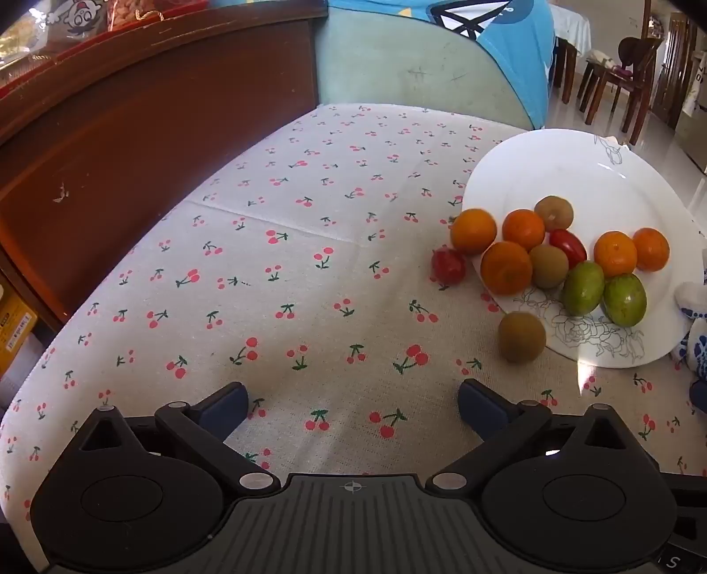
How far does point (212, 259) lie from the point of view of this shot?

8.3 in, roughly.

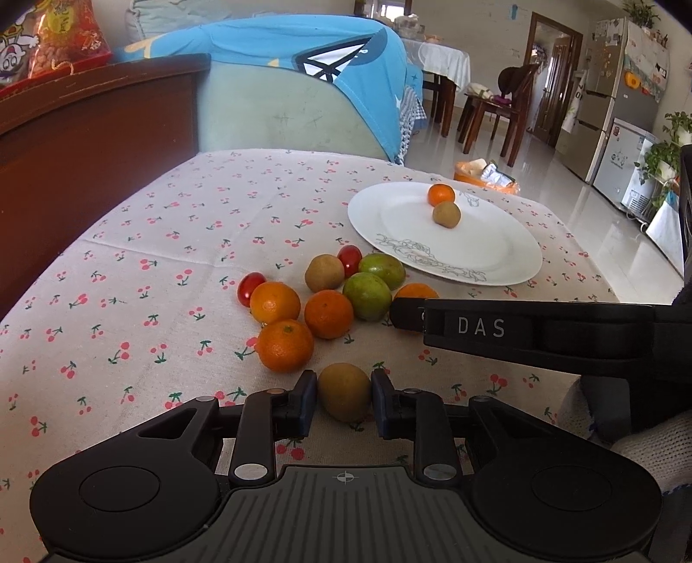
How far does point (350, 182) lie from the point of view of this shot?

15.6 in, roughly.

